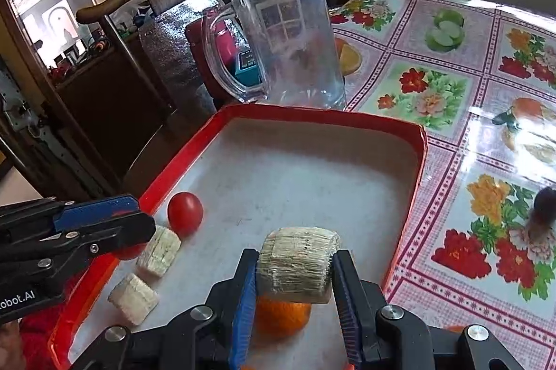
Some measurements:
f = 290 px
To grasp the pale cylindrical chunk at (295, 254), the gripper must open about 0.028 metres.
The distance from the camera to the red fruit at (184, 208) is 0.216 metres.
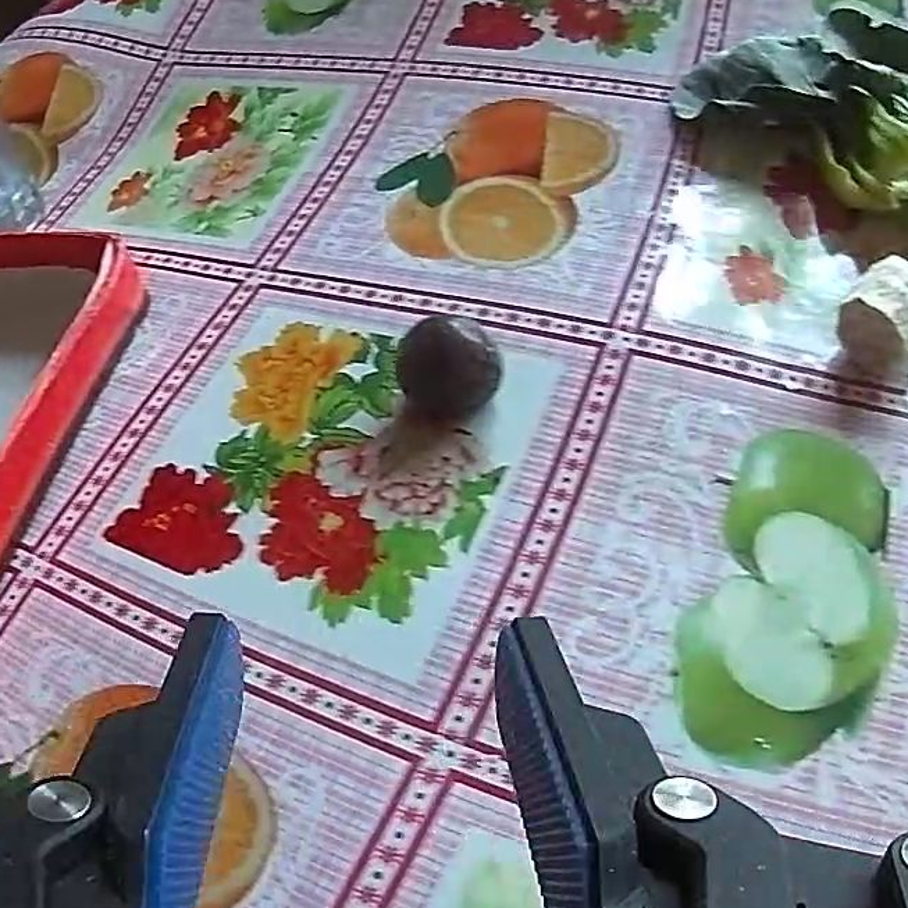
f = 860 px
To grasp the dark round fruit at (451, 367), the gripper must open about 0.026 metres.
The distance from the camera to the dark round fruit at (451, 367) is 0.215 metres.
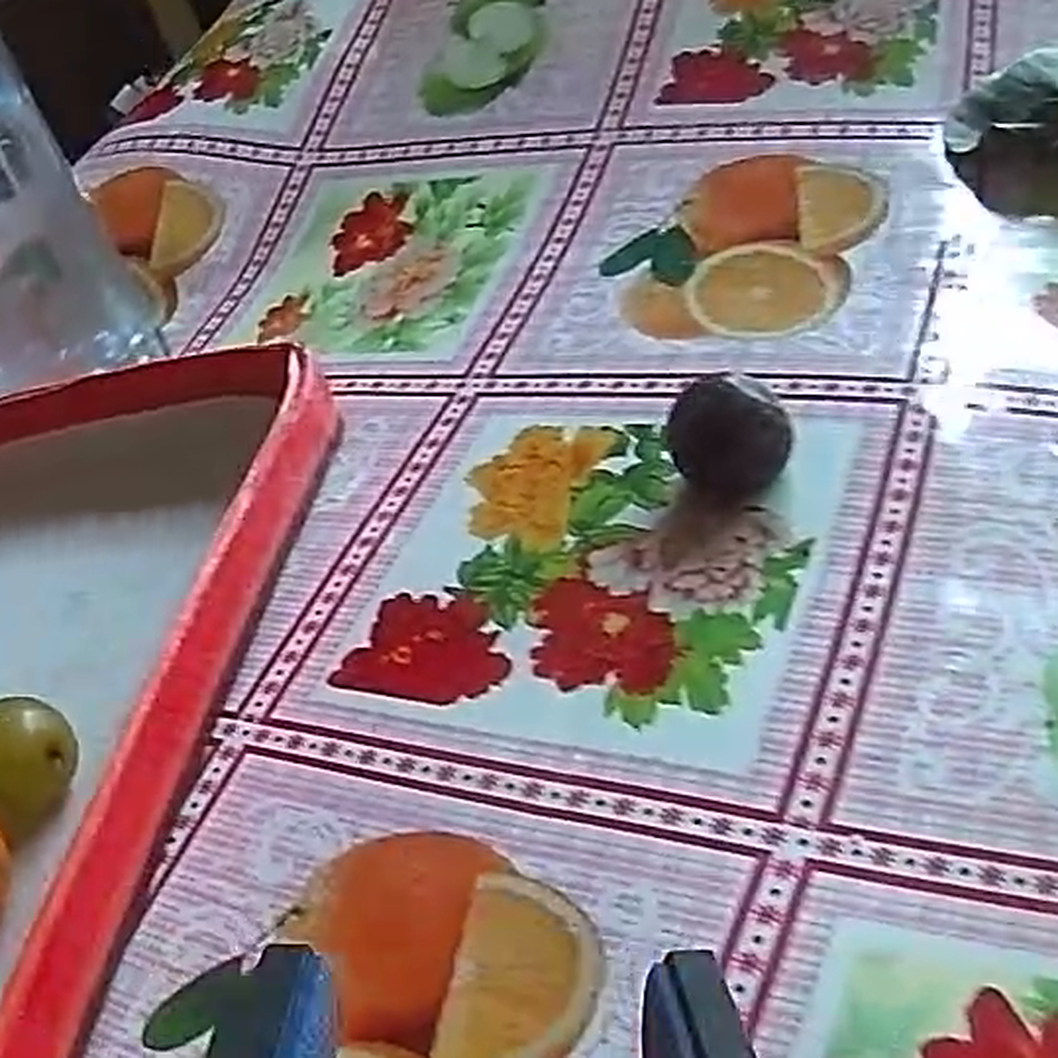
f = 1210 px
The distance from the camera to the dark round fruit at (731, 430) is 0.251 metres.
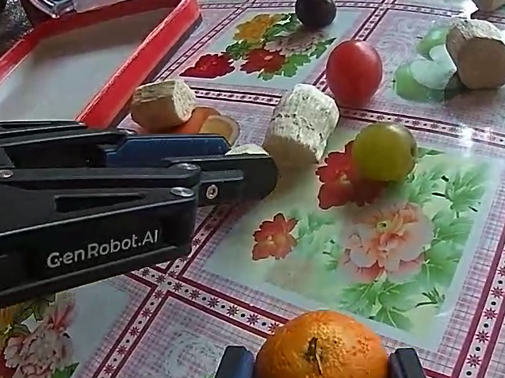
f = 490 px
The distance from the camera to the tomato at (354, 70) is 0.234 metres.
